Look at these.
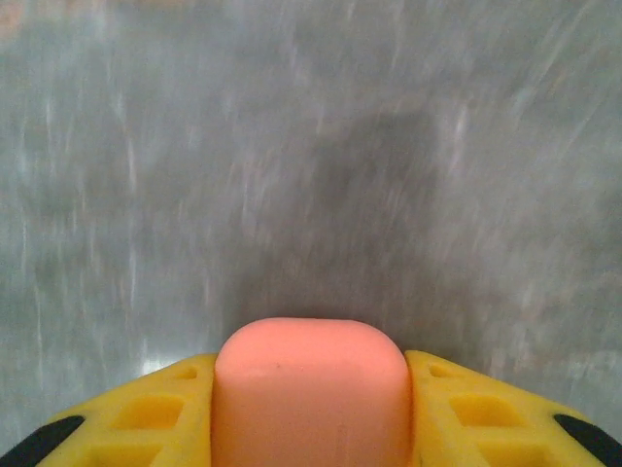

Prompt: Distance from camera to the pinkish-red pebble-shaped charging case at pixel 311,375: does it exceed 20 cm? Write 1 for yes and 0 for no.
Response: 0

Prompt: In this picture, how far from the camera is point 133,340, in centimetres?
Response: 10.4 cm

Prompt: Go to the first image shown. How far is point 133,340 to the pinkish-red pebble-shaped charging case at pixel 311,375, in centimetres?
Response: 5.8 cm

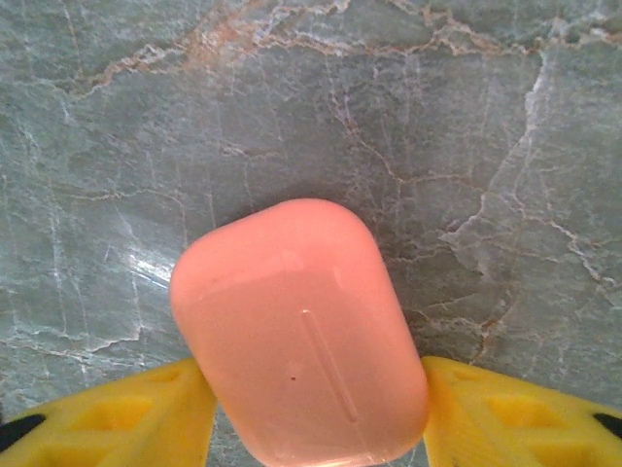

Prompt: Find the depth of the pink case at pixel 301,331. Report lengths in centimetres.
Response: 7.3 cm

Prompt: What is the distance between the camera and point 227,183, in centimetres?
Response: 8.4 cm

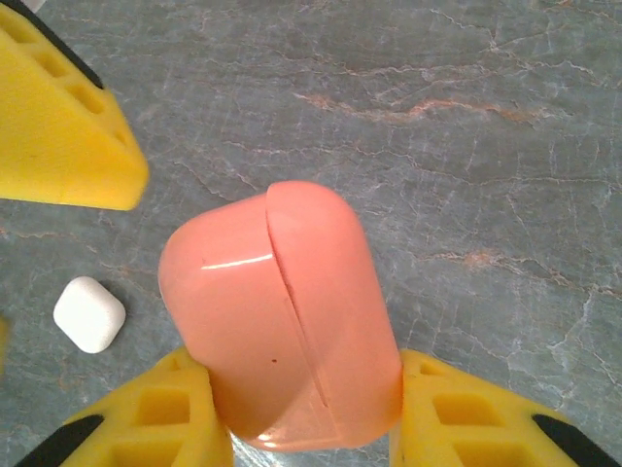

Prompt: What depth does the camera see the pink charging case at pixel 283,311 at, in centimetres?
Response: 7.0 cm

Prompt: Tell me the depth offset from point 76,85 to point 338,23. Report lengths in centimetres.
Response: 19.9 cm

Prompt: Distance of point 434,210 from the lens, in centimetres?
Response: 24.9 cm

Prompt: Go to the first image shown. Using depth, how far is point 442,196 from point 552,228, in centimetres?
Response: 2.5 cm

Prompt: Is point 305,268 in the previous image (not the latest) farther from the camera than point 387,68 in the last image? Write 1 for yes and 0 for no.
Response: 0

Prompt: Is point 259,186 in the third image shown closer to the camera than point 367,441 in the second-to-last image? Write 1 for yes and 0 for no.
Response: 0

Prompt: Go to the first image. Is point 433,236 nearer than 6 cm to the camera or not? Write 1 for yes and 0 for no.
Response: 0

